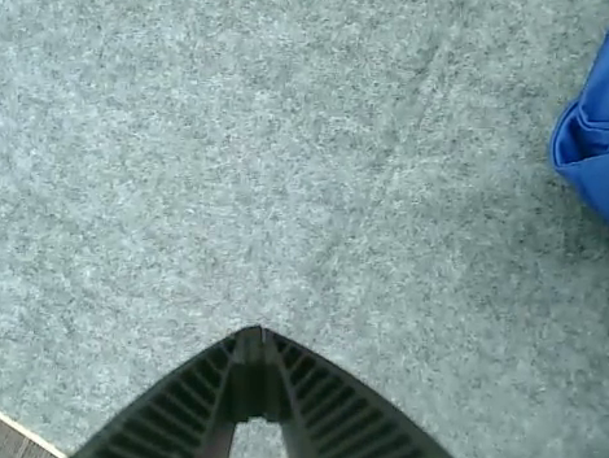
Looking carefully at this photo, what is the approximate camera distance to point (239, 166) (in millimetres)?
267

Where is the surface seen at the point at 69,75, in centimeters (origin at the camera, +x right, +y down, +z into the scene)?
(-11.3, -7.3, 28.2)

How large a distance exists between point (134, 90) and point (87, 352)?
0.127 metres

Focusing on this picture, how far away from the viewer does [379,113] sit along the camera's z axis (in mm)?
255

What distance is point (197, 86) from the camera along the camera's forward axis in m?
0.270

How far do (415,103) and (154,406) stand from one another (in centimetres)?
18.8

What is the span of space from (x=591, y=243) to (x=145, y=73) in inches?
8.24

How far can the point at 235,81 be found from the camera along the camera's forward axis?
10.51 inches

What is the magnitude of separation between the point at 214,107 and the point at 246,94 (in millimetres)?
16

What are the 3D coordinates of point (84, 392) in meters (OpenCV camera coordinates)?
(-0.107, 0.079, 0.281)

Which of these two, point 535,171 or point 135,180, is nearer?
point 535,171

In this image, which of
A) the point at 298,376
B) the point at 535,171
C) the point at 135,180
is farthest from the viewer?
the point at 135,180

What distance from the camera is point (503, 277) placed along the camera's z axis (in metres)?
0.246

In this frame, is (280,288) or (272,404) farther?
(280,288)

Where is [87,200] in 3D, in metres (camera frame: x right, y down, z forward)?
(-0.104, -0.014, 0.280)

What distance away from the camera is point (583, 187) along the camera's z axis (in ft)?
0.739

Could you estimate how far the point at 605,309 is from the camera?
24.0 cm

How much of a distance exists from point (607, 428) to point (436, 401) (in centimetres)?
6.8

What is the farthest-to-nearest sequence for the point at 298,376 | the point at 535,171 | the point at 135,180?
the point at 135,180, the point at 535,171, the point at 298,376

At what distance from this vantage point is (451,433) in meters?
0.246

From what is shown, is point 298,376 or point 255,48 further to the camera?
point 255,48

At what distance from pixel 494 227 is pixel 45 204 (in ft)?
0.685

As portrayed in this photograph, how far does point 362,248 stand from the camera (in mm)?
256
